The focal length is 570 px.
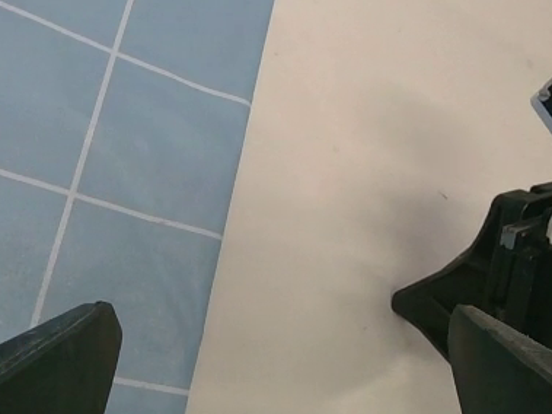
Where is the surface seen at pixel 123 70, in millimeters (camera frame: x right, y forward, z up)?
(-80, 308, 71)

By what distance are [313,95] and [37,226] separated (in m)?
0.18

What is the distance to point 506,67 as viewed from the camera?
0.45 meters

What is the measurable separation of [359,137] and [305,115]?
0.04 metres

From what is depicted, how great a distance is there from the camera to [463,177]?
40.3 centimetres

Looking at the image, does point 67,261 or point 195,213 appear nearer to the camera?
point 67,261

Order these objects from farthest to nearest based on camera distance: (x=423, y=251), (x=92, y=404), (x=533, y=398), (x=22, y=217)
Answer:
1. (x=423, y=251)
2. (x=22, y=217)
3. (x=92, y=404)
4. (x=533, y=398)

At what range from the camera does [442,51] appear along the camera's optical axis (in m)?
0.42

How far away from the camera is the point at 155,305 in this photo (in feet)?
0.93

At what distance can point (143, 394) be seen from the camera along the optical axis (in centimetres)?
27.1

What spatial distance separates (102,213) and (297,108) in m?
0.14

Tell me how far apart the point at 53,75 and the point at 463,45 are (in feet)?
0.98

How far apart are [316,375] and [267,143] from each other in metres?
0.14

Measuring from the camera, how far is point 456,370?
0.14 metres

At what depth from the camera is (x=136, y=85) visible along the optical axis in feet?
1.02

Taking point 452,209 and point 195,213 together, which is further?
point 452,209

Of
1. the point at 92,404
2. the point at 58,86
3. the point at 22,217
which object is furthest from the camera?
the point at 58,86

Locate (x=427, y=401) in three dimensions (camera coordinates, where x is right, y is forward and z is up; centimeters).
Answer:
(9.4, 34.3, -12.1)

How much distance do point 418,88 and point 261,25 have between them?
122 mm

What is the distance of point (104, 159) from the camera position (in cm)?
29.2

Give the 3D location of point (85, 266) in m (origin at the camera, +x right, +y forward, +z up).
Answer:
(-0.091, 0.275, -0.028)

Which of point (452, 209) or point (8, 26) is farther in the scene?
point (452, 209)

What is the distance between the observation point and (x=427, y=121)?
0.40m
